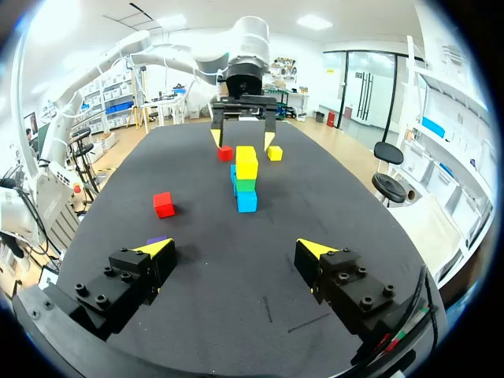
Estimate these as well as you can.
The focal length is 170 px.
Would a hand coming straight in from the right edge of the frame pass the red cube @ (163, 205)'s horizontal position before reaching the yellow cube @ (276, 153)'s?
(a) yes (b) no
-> (b)
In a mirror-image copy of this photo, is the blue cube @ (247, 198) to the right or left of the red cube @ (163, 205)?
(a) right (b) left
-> (b)
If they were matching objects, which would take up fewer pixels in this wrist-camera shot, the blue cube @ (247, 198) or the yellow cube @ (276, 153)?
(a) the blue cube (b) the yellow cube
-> (b)
